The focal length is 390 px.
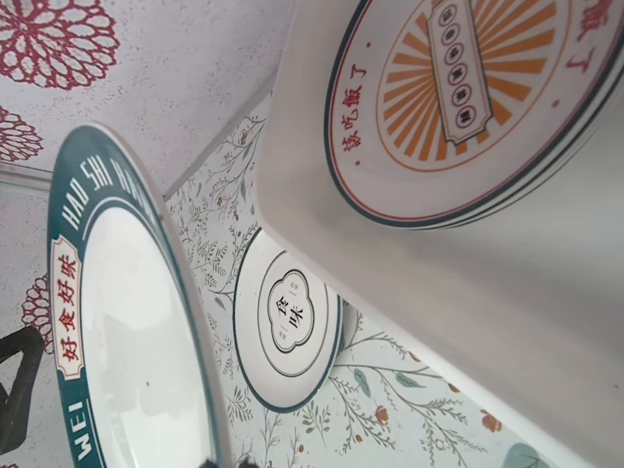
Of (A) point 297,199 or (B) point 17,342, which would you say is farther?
(A) point 297,199

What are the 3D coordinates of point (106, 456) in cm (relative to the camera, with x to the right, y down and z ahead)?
(-9.9, 10.1, 16.5)

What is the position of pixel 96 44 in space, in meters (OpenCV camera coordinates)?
(-0.264, -0.217, 0.449)

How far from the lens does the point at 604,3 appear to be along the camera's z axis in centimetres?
19.3

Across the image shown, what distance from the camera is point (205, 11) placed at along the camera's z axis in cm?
43.5

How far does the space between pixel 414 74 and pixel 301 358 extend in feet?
0.78

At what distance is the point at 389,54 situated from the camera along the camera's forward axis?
0.29 m

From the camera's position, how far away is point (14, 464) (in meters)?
0.58

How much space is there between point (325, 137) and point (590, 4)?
0.16 meters

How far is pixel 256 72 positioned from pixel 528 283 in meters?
0.42

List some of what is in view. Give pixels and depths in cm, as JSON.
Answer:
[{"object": "teal-rimmed plate", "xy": [147, 349], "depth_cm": 15.2}]

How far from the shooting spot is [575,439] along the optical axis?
150 mm

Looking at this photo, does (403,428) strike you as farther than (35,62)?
No

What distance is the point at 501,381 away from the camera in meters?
0.18

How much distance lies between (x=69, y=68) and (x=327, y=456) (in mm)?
525

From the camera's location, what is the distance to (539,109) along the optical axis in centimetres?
20.8

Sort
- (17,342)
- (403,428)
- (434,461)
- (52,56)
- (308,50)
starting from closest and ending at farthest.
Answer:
1. (17,342)
2. (434,461)
3. (403,428)
4. (308,50)
5. (52,56)

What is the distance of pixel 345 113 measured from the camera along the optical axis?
0.31 m
